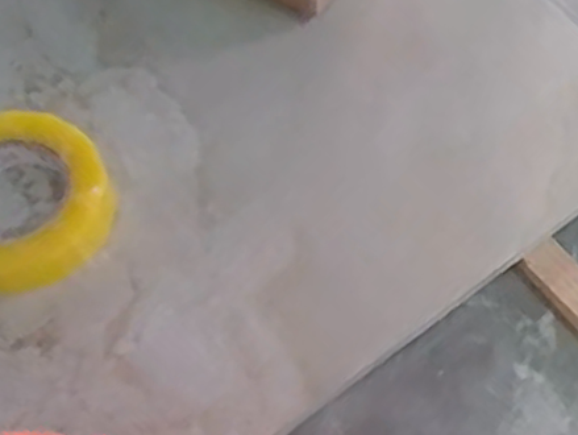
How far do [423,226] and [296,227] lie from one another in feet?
0.290

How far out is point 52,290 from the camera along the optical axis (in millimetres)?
584

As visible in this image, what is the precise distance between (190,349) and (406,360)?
0.148 m

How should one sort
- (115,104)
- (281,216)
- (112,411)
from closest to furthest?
(112,411), (281,216), (115,104)

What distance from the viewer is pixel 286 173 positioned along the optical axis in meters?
0.619

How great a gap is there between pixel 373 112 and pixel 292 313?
17.0 centimetres

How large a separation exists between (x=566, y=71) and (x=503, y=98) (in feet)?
0.179

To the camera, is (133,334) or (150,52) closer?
(133,334)

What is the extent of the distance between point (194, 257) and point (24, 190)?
14.0 centimetres

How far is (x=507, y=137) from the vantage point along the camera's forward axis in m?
0.624

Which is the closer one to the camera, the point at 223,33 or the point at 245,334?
the point at 245,334

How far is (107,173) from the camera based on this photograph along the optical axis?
1.944ft

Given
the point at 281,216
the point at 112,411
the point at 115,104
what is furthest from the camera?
the point at 115,104

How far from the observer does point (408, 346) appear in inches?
23.13

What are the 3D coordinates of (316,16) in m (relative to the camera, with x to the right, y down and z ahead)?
(0.023, -0.159, 0.687)

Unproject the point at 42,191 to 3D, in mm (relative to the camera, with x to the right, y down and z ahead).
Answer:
(-174, -18, 626)

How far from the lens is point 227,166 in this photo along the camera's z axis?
24.48 inches

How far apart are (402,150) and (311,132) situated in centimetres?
6.8

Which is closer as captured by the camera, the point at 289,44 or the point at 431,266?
the point at 431,266

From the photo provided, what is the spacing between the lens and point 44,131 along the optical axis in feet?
1.981

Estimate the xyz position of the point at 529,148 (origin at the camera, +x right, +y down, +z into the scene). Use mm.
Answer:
(177, -51, 618)

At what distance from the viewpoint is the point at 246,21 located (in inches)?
27.18

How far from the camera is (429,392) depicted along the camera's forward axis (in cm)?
57.3
